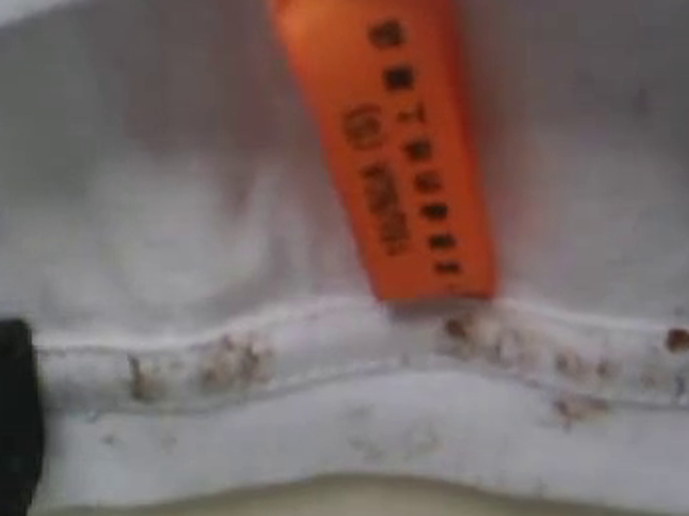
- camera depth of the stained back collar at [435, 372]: 12.2 cm
